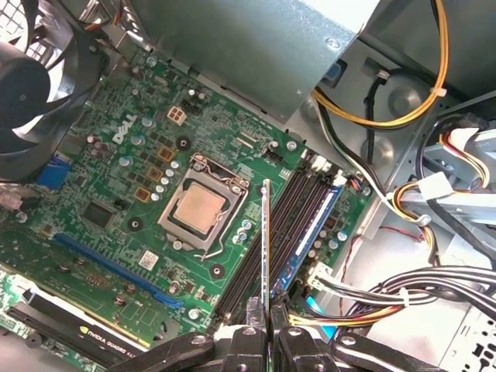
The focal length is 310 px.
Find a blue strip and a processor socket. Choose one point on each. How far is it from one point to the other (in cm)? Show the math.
Blue strip: at (60, 238), depth ~ 23.1 cm
Processor socket: at (207, 198), depth ~ 24.4 cm
Gap across the image ~ 11.4 cm
Depth gap = 24.4 - 23.1 = 1.3 cm
Distance = sqrt(gap across the image**2 + depth gap**2) = sqrt(11.4**2 + 1.3**2) = 11.5 cm
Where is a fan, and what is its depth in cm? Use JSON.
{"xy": [45, 89], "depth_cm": 15.8}
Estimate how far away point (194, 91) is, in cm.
24.7
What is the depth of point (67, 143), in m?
0.227
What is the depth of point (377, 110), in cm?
27.1
